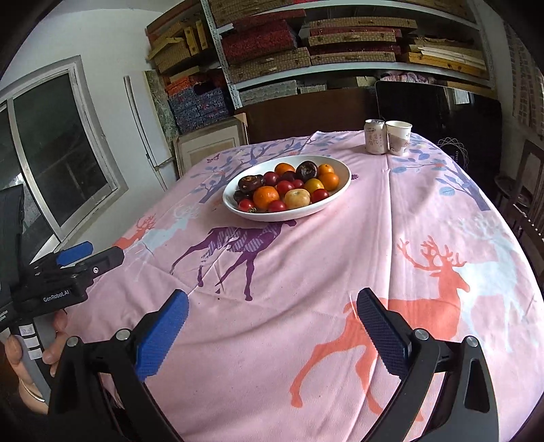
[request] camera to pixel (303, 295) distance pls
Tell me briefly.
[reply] It's 23.4 cm away.
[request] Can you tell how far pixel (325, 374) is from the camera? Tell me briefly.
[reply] 15.2 cm or so.
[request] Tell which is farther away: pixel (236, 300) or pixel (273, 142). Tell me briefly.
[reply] My answer is pixel (273, 142).
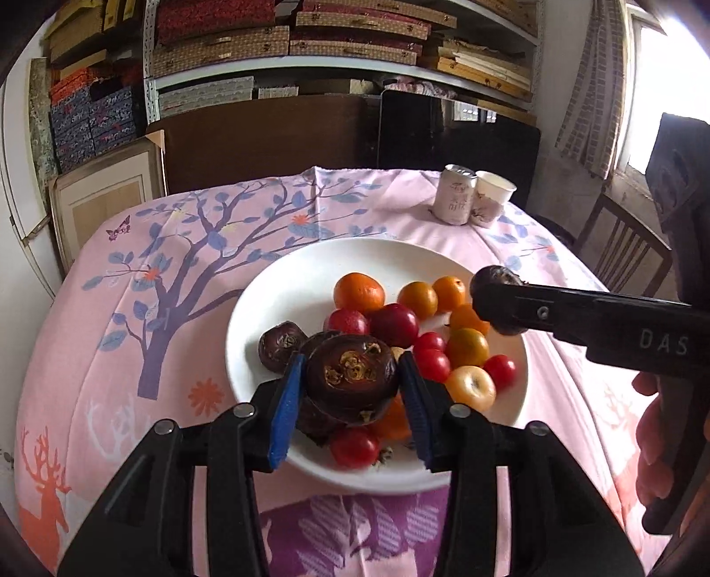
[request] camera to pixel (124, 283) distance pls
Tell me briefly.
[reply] It's 26.9 cm away.
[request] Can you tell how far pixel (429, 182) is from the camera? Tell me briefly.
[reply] 54.9 cm or so.
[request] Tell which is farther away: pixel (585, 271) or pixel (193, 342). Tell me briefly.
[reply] My answer is pixel (585, 271).
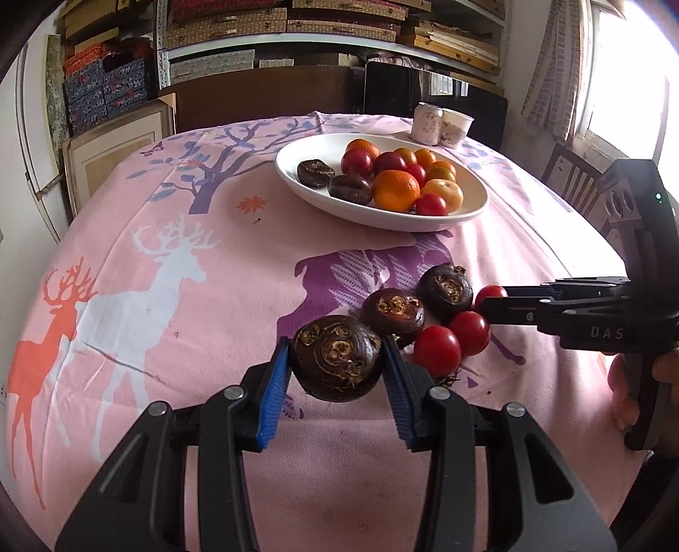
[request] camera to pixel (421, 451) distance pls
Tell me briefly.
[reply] It's 6.1 cm away.
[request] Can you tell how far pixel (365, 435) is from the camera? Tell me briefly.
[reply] 12.1 cm or so.
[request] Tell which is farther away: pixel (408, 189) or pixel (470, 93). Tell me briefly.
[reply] My answer is pixel (470, 93).
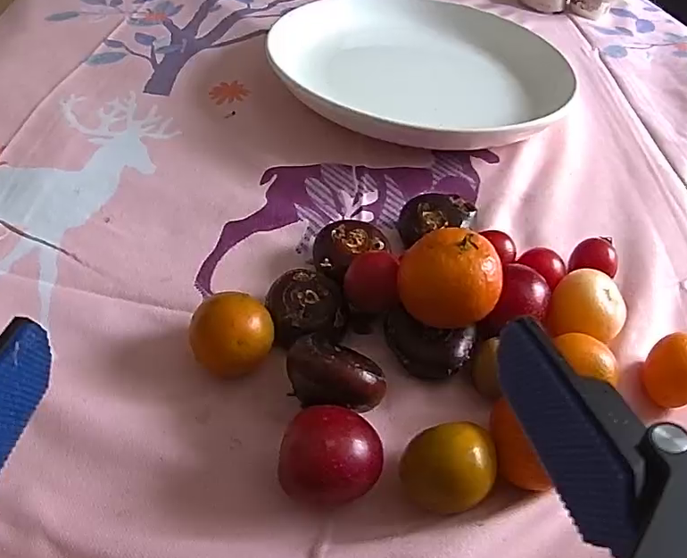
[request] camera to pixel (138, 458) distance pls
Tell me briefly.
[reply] It's 21.3 cm away.
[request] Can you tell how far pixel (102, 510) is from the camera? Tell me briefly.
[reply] 19.4 cm or so.
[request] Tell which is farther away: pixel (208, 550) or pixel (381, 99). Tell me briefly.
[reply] My answer is pixel (381, 99).
